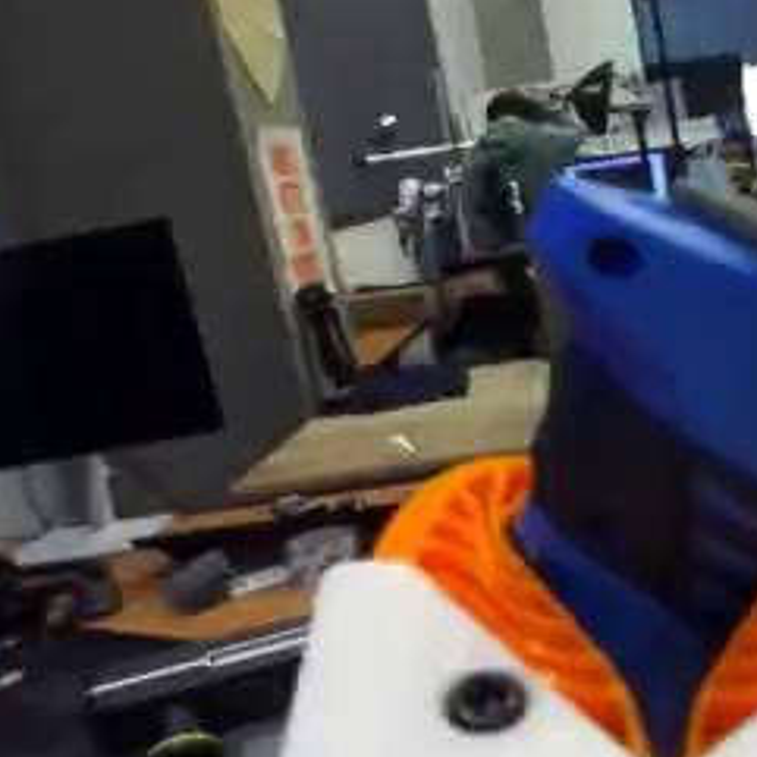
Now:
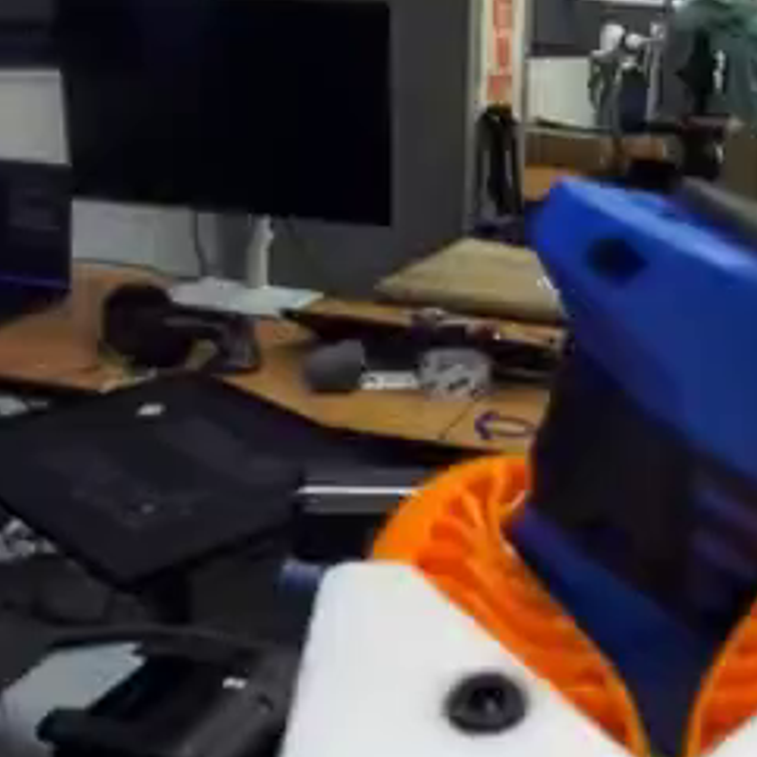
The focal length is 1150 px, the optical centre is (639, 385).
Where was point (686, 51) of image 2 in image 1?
[479, 189]
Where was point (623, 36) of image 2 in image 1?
[420, 187]
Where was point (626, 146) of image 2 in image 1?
[450, 289]
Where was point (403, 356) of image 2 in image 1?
[268, 552]
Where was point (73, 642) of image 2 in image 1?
out of view
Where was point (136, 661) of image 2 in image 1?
out of view
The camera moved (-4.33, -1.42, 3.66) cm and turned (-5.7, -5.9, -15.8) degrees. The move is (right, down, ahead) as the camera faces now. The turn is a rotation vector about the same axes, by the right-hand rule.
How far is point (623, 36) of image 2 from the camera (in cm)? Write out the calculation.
Match in image 1: (420, 187)
Lens distortion: small
With the camera's turn undone = (420, 187) rotated by (5.7, 5.9, 15.8) degrees = (614, 34)
Shift in x = 614 − 623 = -9 px, too small to triangulate
Estimated depth ≈ 496.3 cm
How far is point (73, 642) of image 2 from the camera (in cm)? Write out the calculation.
Match in image 1: out of view, so can't triangulate
Estimated depth ≈ 39.9 cm
